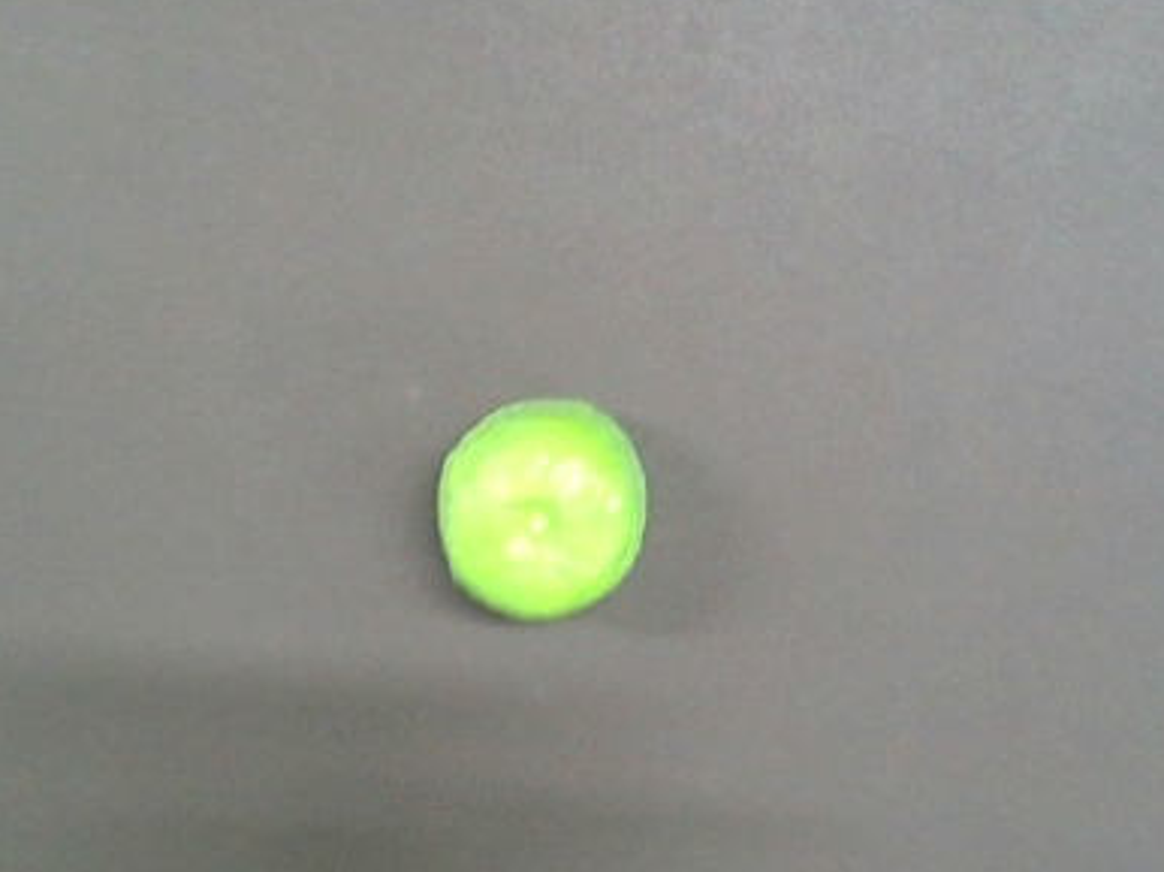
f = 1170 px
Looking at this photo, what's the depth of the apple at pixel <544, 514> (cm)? 36.9 cm
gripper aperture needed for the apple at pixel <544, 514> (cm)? 7.0 cm
